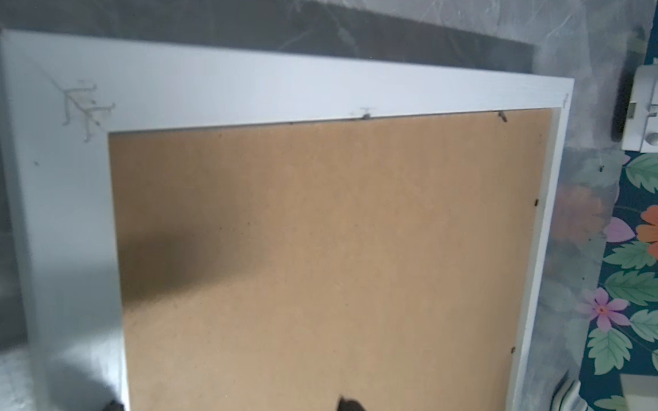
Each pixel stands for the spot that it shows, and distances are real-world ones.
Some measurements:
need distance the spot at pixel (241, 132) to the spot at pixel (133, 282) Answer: 0.048 m
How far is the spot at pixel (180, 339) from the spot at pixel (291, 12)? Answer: 0.109 m
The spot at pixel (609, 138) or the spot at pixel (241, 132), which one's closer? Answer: The spot at pixel (241, 132)
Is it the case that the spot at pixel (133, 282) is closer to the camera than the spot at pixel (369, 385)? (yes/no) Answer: Yes
